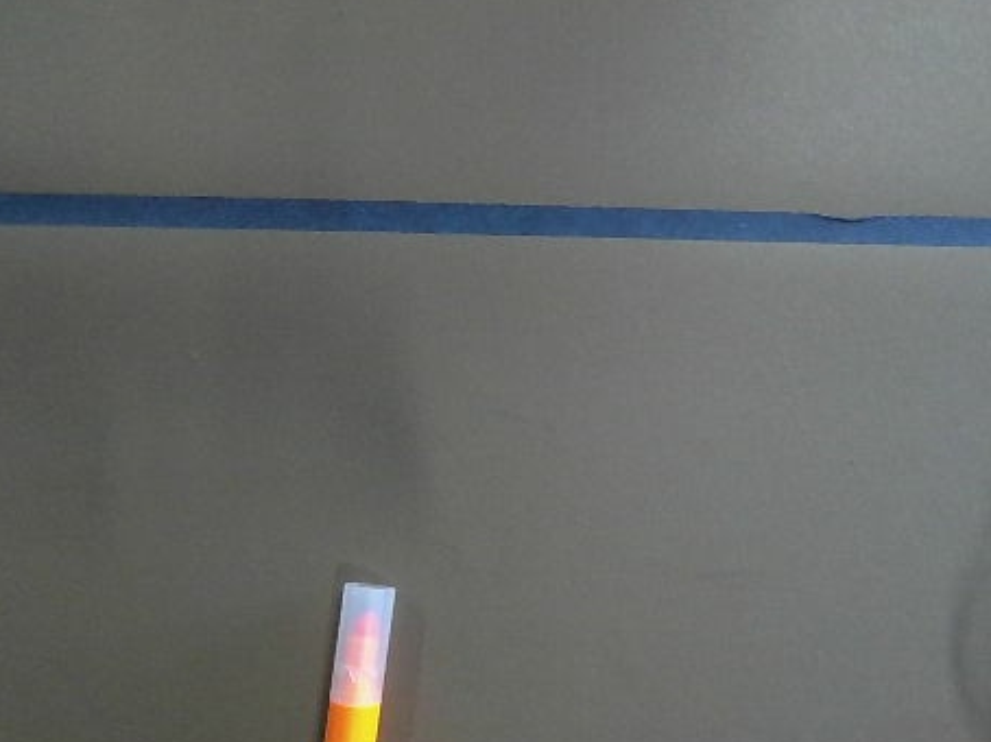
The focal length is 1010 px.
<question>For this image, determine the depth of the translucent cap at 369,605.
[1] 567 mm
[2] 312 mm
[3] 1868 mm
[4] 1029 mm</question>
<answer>[2]</answer>
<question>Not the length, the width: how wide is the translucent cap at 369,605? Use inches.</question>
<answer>0.6 in.</answer>
